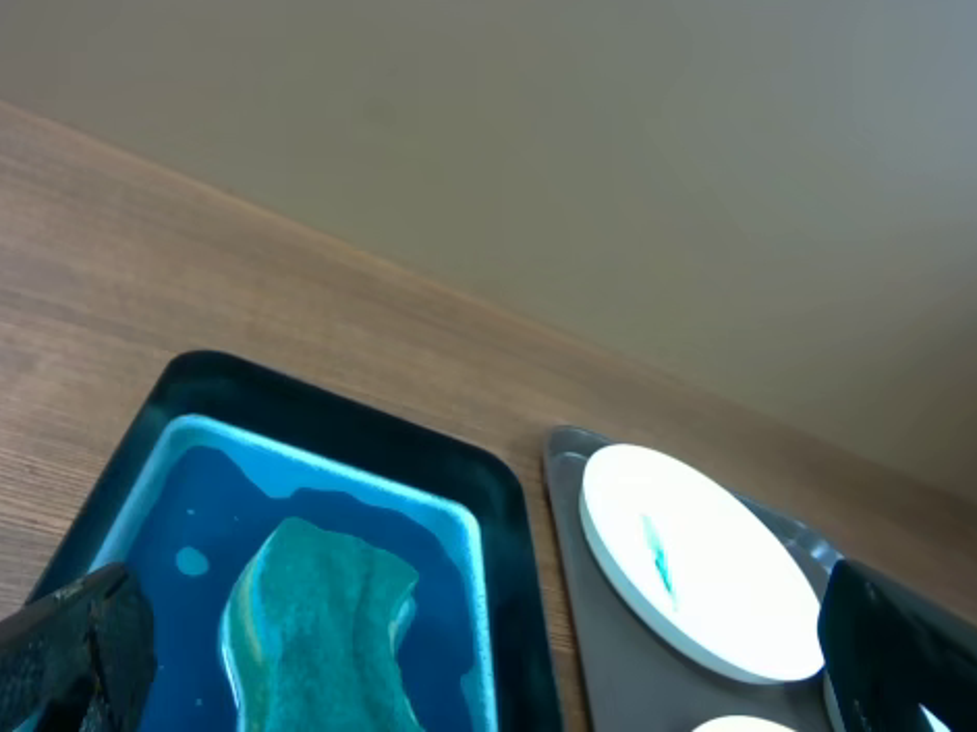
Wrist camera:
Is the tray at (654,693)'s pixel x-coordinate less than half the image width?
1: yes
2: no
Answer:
2: no
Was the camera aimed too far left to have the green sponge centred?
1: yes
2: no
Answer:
2: no
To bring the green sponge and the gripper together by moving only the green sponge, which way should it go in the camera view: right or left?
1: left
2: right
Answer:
2: right
